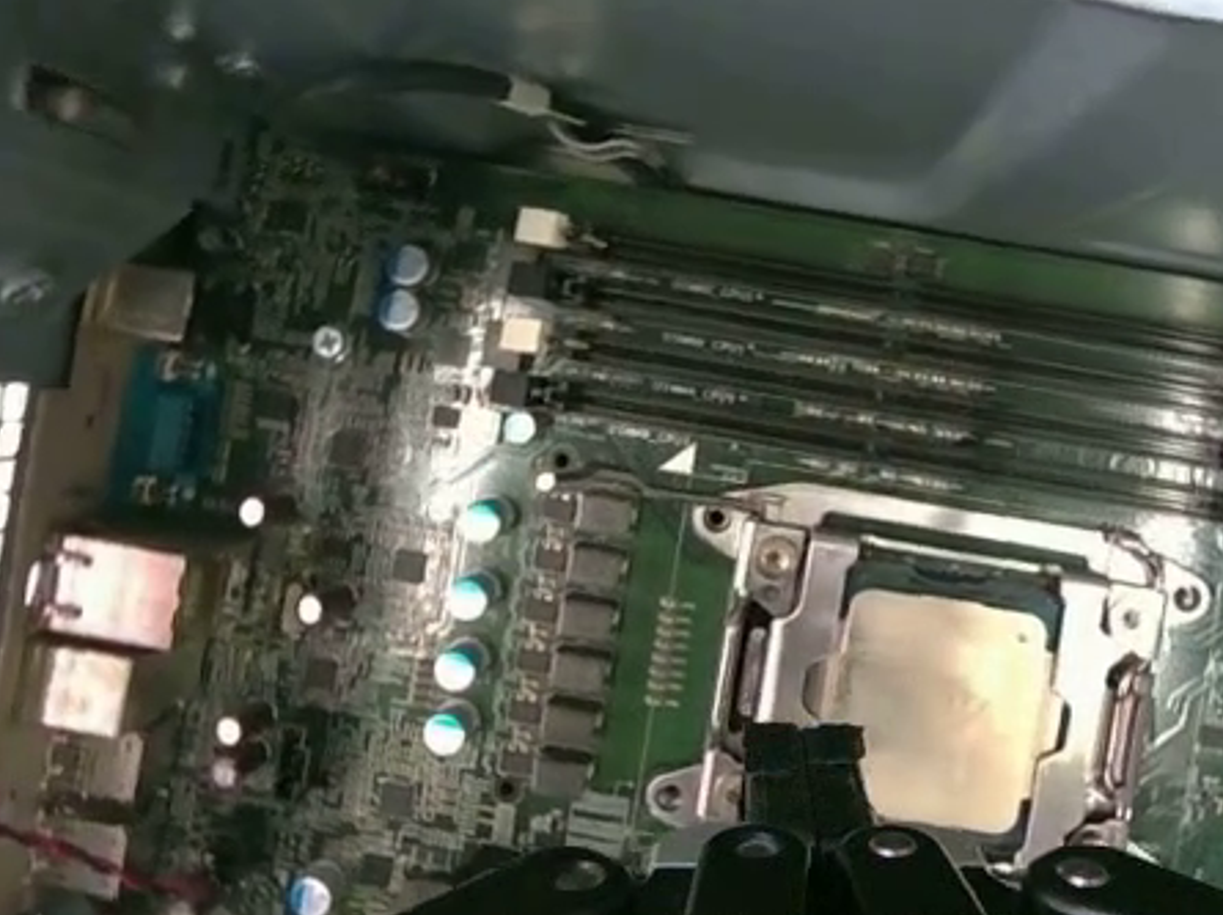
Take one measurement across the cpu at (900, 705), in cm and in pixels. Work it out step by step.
Real size ≈ 4.3 cm
Edge pixels: (821, 694), (1044, 726)
Size in pixels = sqrt((1044 - 821)^2 + (726 - 694)^2) = 225 px
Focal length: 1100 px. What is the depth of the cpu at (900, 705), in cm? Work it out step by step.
Distance from the camera = focal length * real size / size in pixels = 1100 * 4.3 / 225 = 21.0 cm
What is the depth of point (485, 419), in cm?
21.6
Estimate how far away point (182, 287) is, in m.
0.193
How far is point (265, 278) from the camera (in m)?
0.218
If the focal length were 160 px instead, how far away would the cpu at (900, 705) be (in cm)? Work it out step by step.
Distance from the camera = focal length * real size / size in pixels = 160 * 4.3 / 225 = 3.1 cm
